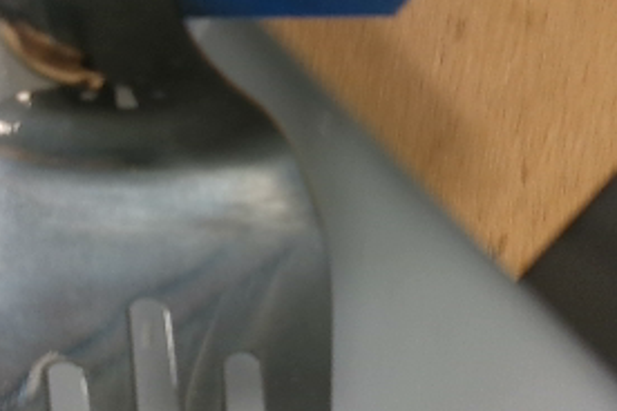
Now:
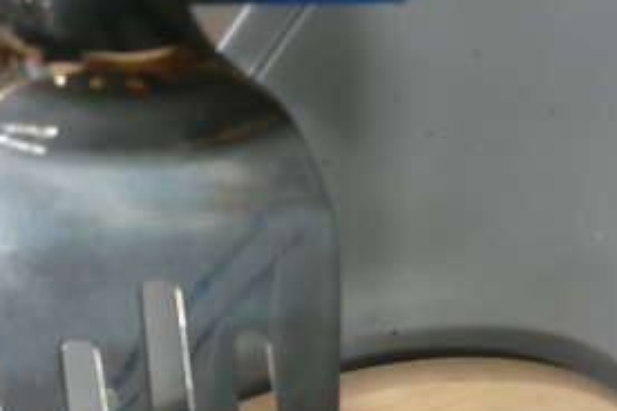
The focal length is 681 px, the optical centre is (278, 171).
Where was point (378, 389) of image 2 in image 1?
out of view
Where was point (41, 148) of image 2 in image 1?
moved
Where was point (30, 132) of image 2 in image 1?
moved
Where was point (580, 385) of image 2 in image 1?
out of view
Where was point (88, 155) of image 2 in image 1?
moved
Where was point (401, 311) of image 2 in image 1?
out of view
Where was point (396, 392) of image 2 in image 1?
out of view
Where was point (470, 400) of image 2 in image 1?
out of view
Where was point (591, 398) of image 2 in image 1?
out of view
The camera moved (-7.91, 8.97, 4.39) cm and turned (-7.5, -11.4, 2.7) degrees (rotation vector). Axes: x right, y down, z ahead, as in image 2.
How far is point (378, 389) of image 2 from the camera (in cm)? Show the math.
In image 1: out of view, so can't triangulate
Depth ≈ 14.5 cm
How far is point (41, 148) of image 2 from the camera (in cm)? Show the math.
In image 1: it moved, so can't triangulate
Depth ≈ 8.1 cm
